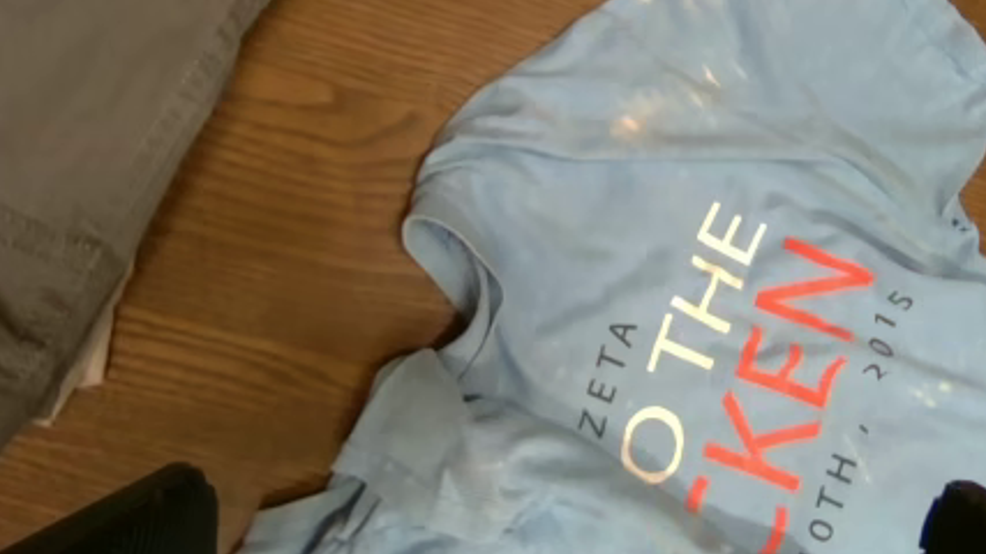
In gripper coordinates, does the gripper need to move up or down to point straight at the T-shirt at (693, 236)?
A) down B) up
A) down
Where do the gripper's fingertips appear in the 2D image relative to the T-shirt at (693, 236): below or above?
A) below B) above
A) below
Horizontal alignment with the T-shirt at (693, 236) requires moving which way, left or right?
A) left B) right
B) right
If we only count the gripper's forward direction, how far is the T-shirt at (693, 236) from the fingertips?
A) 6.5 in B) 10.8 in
B) 10.8 in
